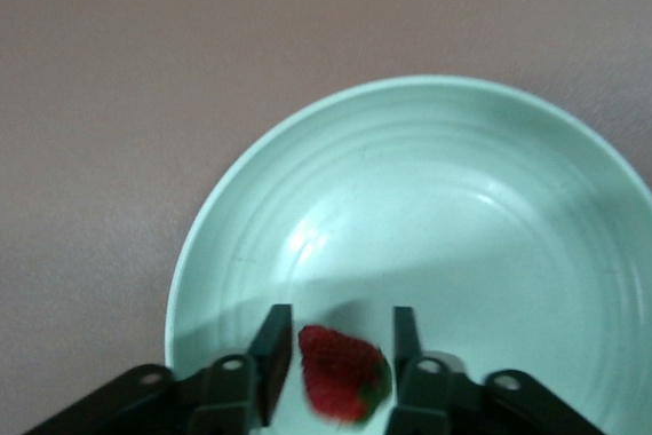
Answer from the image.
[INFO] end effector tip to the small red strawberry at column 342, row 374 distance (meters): 0.023
